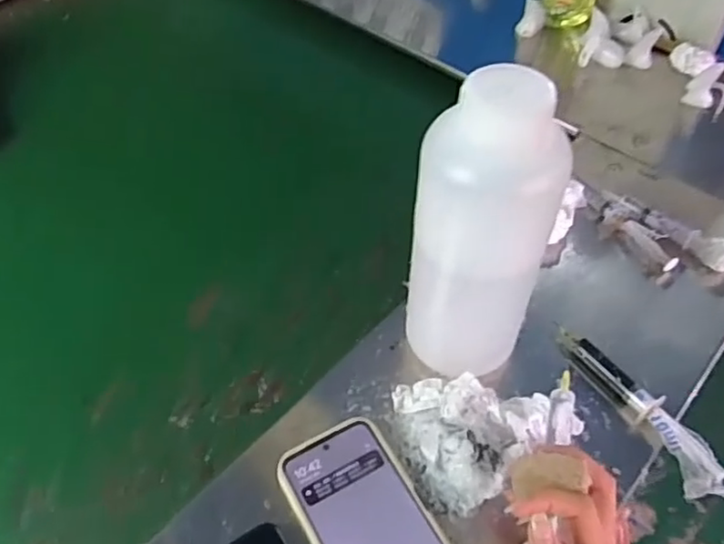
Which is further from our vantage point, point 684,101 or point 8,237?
point 684,101

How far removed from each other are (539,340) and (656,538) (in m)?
0.822

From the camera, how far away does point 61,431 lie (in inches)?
20.98

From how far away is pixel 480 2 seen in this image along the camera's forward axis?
3.214ft

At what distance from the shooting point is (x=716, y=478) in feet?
1.565

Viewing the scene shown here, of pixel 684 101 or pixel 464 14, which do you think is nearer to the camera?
pixel 684 101

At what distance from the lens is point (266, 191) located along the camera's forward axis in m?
0.732

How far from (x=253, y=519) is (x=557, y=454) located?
21.9cm

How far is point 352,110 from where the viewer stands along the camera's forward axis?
2.406 ft

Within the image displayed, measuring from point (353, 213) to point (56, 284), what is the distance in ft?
1.007

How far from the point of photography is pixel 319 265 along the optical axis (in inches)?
26.49

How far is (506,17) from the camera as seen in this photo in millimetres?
961

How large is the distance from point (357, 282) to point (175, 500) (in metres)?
0.260

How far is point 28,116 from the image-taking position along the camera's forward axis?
818mm

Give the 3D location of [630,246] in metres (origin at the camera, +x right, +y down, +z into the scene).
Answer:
(0.257, -0.024, 0.626)

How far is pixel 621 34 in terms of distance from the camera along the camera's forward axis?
827 millimetres

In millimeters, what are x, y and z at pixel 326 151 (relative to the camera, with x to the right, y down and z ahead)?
(-39, -133, 731)

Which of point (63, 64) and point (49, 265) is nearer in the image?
point (49, 265)

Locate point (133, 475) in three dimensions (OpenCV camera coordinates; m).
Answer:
(-0.180, 0.160, 0.511)

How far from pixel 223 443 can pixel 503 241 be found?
0.917 ft

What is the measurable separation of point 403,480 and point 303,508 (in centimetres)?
7.4

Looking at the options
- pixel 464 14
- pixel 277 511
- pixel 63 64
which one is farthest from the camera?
pixel 464 14

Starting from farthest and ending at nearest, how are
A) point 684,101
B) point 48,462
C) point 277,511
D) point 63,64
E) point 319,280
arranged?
point 63,64, point 684,101, point 319,280, point 48,462, point 277,511
